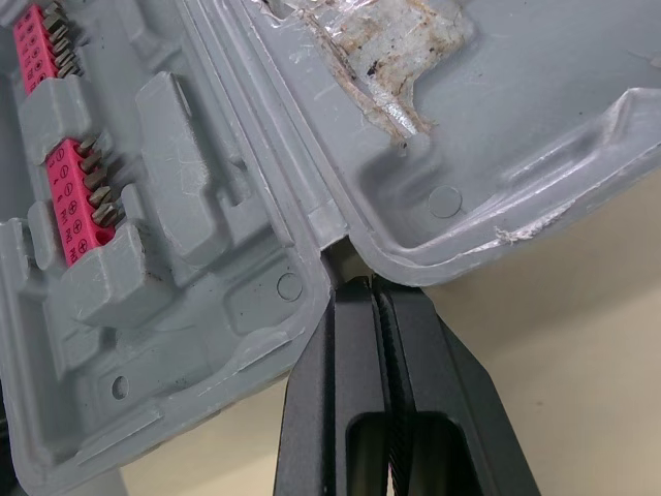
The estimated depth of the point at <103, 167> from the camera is 0.14 metres.
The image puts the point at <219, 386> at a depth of 0.11 metres.
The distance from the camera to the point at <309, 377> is 0.07 metres.
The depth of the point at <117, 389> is 0.13 metres.
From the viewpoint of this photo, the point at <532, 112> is 0.09 metres away.
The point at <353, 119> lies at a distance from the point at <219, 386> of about 0.08 metres.
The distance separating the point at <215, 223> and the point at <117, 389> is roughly 0.07 metres.
